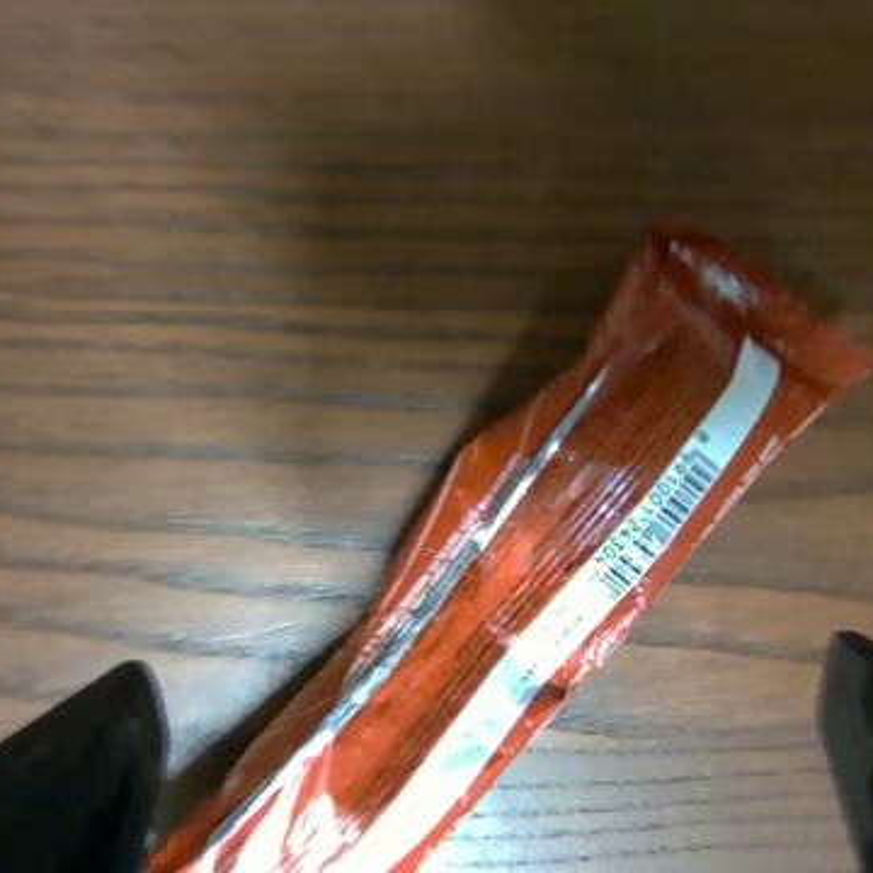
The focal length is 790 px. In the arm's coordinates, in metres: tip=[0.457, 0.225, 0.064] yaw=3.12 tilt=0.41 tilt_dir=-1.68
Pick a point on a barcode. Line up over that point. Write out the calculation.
Barcode: pixel (658, 520)
Spot straight below the gripper: (459, 614)
Offset right in the image ~ 0.037 m
Offset up in the image ~ 0.019 m
Image right, in the arm's axes = (cos(yaw), sin(yaw)) = (cos(3.12), sin(3.12)) = (-1.000, 0.022)
Image up, in the arm's axes = (-sin(yaw), cos(yaw)) = (-0.022, -1.000)
Move = offset right * image right + offset up * image up = 0.037 * (-1.000, 0.022) + 0.019 * (-0.022, -1.000) = (-0.037, -0.018) m
Goal = tip + move = (0.457, 0.225) + (-0.037, -0.018) = (0.420, 0.207) m
Distance to move = sqrt((-0.037)**2 + (-0.018)**2) = 0.041 m
Lined up to begin with (within 0.02 m)? 0.041 >= 0.02, so no
